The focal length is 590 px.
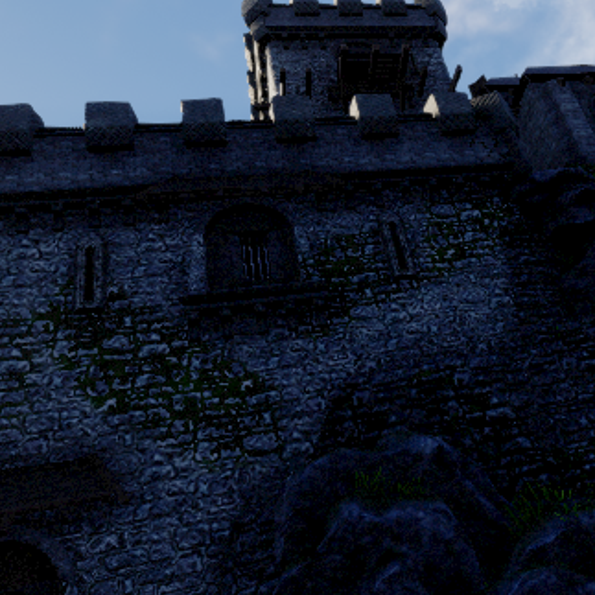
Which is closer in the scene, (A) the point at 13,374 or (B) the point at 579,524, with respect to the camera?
(B) the point at 579,524

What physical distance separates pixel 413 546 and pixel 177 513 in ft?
21.9

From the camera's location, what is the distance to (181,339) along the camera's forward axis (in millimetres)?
17583

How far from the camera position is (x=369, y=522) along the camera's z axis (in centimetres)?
1109

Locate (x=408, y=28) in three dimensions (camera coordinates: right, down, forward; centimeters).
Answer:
(650, -1544, 3394)

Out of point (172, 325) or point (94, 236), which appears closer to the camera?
point (172, 325)

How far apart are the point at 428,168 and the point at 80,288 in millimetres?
11798

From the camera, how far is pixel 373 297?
18287 millimetres

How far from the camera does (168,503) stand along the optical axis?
15166 mm

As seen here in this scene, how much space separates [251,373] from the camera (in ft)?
55.7

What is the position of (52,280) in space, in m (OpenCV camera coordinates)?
(-6.87, -0.44, 18.66)

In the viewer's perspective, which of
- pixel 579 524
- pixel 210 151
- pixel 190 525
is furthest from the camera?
pixel 210 151

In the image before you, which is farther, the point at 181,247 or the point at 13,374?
the point at 181,247

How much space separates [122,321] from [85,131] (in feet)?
22.3

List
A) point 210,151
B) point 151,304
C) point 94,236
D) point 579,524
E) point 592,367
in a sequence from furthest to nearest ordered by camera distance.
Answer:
1. point 210,151
2. point 94,236
3. point 151,304
4. point 592,367
5. point 579,524

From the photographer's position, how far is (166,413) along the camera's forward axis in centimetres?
1642

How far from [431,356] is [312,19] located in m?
24.3

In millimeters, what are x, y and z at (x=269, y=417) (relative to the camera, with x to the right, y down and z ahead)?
(-656, 3264, 16286)

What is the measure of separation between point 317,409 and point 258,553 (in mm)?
4060

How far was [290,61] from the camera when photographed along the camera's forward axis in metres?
32.8

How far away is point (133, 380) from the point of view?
1695cm

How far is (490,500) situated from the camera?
43.4 feet

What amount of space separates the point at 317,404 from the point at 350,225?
6445 mm
